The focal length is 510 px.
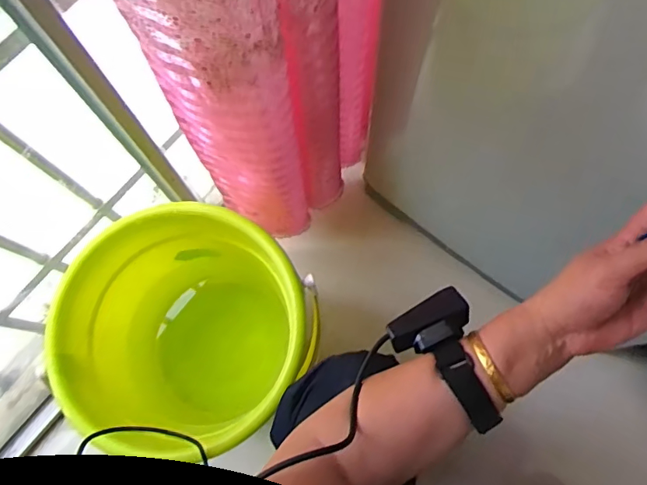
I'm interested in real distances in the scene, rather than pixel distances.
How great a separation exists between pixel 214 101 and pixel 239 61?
7.3 centimetres

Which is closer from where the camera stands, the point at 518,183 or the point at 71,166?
the point at 71,166

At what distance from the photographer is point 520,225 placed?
2.946 feet

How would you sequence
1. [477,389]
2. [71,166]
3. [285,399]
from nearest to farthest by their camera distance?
[477,389], [285,399], [71,166]

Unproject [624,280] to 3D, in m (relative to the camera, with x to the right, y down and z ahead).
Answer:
(0.204, 0.025, 0.342)

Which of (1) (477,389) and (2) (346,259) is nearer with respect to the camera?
(1) (477,389)

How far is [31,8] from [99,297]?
41.2 centimetres

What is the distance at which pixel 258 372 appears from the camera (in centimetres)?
90.7

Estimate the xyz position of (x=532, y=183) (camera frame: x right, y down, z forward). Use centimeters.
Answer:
(36.4, -10.2, 88.4)

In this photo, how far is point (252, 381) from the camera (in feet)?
2.97

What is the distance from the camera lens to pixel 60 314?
628 mm

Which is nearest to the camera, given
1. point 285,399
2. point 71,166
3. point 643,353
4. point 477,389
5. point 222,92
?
point 477,389

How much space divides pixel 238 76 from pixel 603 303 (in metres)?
0.34

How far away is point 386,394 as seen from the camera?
396mm

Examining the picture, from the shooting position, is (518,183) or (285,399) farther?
(518,183)

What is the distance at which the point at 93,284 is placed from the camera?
0.69 meters

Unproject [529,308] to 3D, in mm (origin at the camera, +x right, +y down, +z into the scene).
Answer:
(155, 50, 382)

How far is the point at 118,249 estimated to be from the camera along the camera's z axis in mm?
683

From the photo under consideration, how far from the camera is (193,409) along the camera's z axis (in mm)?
869

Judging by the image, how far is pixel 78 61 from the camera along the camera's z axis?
49.4 cm

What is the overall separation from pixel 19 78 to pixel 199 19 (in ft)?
0.97

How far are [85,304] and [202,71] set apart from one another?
395 mm

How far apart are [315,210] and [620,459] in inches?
27.15
